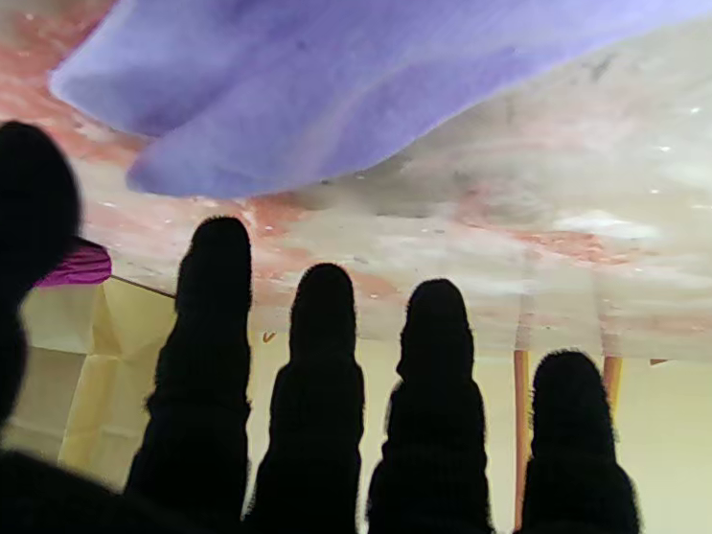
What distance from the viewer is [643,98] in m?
0.113

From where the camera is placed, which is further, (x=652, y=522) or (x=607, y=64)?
(x=652, y=522)

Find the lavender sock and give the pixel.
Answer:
(393, 60)

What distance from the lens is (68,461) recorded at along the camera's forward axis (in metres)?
0.319

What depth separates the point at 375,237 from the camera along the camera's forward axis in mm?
211

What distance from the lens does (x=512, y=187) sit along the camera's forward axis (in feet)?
0.508

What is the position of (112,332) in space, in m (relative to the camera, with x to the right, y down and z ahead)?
(-0.180, 0.048, 0.365)

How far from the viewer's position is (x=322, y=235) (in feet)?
0.704

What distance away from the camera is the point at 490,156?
0.460ft

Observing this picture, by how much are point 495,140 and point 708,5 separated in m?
0.050

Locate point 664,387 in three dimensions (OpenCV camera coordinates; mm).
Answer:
(207, 83, 385)

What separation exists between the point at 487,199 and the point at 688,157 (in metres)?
0.050

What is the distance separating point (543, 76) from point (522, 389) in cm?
36.7

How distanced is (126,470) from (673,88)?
0.400 metres

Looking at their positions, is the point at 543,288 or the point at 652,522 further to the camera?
the point at 652,522

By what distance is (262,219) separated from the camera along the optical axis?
0.201m

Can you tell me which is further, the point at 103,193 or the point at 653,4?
the point at 103,193

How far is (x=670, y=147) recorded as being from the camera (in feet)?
0.423
